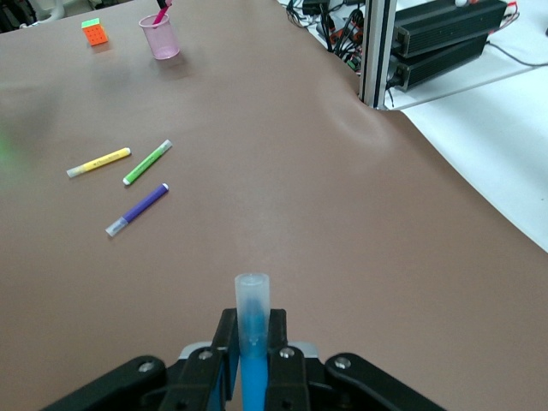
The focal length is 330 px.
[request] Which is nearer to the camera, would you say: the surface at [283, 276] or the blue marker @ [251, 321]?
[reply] That would be the blue marker @ [251, 321].
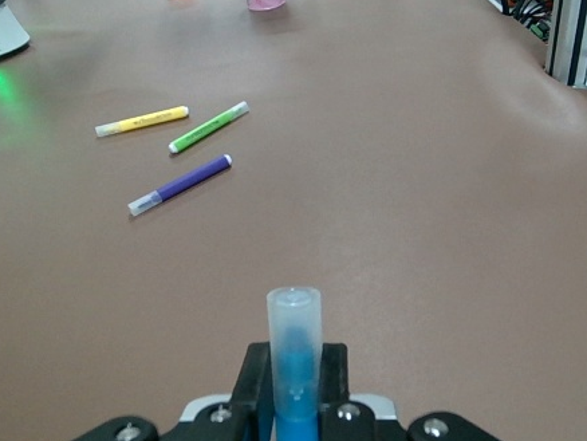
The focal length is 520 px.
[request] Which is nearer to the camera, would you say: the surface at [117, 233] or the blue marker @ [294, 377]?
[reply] That would be the blue marker @ [294, 377].
